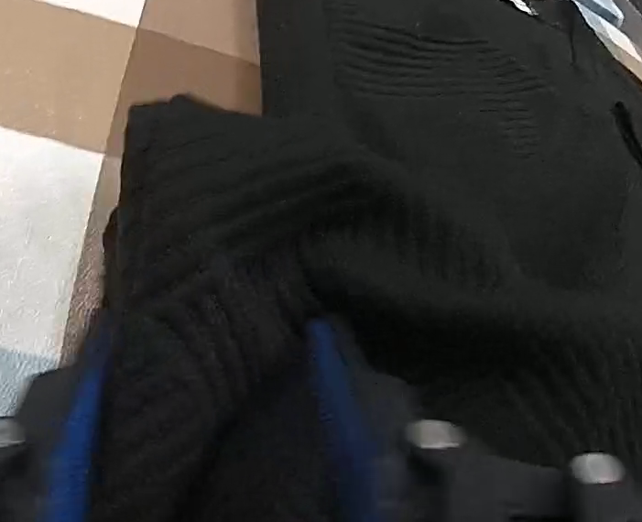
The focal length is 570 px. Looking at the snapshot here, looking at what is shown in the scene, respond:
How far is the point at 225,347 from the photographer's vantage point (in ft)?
0.435

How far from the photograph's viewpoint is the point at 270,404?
0.135 meters

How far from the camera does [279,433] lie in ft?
0.431

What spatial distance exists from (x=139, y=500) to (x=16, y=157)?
0.109 metres

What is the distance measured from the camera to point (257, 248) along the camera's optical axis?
0.488ft

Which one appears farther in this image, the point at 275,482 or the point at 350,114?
the point at 350,114

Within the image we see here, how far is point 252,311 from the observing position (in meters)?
0.140

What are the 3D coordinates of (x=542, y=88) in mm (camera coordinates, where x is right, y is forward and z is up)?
(152, 348, 109)

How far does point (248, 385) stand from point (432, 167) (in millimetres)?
135

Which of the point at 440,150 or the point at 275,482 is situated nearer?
the point at 275,482

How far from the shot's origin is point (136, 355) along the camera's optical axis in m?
0.122

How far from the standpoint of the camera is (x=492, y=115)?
287 mm

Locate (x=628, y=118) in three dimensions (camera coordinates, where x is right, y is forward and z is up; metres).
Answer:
(0.260, 0.411, 0.106)

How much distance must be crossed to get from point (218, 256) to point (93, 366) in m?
0.045

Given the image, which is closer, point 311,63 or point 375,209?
point 375,209

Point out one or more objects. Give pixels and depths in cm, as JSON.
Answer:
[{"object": "checked table", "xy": [12, 46], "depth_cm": 17.1}, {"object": "black ribbed knit garment", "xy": [461, 155], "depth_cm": 24.9}]

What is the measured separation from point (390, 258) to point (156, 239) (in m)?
0.070

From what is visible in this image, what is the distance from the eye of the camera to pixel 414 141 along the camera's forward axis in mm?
235
